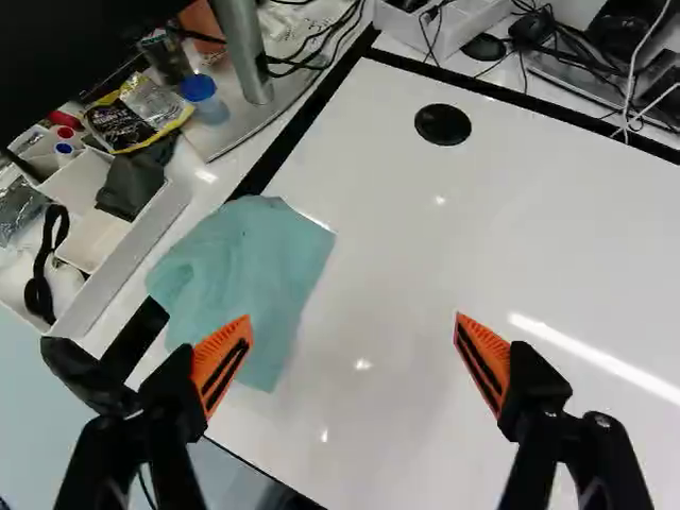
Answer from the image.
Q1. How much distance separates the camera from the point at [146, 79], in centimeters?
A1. 45.0cm or so.

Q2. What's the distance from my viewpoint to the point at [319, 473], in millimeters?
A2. Close to 212mm.

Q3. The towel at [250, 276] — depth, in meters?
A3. I'd say 0.243m.

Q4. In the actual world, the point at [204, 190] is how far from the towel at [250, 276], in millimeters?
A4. They're about 236mm apart.

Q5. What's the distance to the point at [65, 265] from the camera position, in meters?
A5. That's 0.336m.

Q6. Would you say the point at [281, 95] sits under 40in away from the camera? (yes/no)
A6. yes

